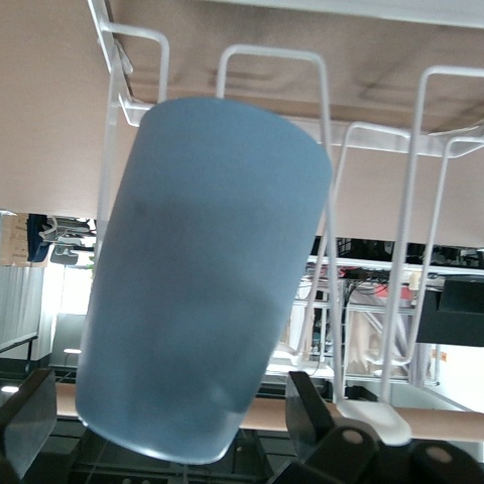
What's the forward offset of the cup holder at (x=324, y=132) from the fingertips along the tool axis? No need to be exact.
5cm
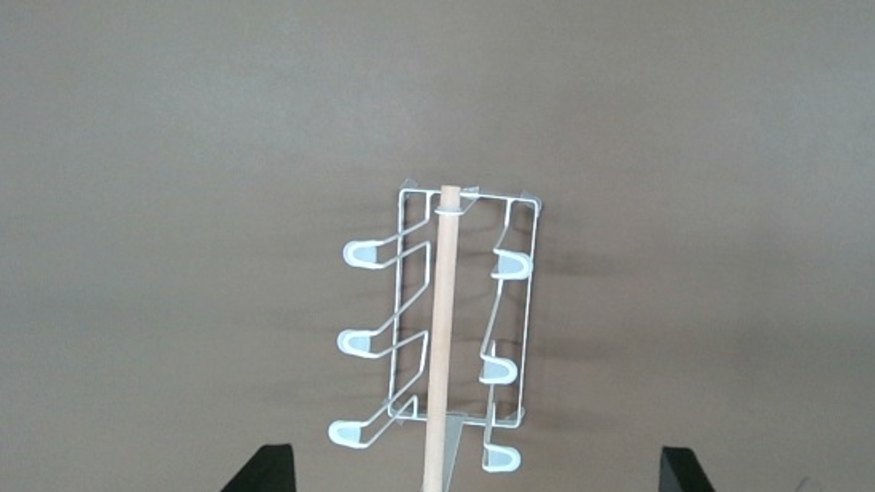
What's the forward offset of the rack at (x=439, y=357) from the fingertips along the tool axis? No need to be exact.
27cm
